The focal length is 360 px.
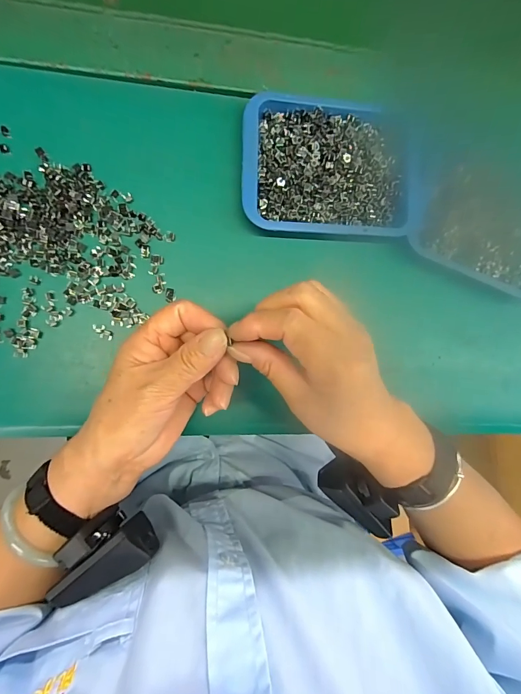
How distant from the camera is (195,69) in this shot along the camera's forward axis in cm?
31.3

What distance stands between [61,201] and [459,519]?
1.308ft

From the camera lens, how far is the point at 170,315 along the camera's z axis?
0.23 m

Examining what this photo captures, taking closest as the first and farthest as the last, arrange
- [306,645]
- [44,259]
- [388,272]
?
[306,645], [44,259], [388,272]

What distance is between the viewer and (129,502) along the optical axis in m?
0.39

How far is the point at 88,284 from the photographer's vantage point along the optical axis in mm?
297

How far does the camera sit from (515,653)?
0.644 ft

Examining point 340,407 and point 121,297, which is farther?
point 121,297

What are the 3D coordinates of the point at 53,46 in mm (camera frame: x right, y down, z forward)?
(-170, -247, 296)

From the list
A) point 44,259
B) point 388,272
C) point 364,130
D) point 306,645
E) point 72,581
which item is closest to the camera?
point 306,645

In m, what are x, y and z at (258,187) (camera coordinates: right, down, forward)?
(-0.002, -0.136, 0.307)

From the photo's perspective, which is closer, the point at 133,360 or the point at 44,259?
the point at 133,360

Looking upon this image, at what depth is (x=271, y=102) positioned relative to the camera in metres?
0.31

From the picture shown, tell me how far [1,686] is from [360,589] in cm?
21.1

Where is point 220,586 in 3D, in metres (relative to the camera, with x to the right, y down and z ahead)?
(-0.023, 0.139, 0.208)

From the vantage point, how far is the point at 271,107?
314 mm

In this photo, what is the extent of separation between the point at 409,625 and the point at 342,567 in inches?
1.93

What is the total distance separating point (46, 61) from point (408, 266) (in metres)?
0.36

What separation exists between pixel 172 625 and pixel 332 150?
36.2 centimetres

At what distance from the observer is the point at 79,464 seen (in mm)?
224

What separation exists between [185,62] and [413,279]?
0.928 feet

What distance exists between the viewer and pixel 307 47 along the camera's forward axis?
1.090 feet
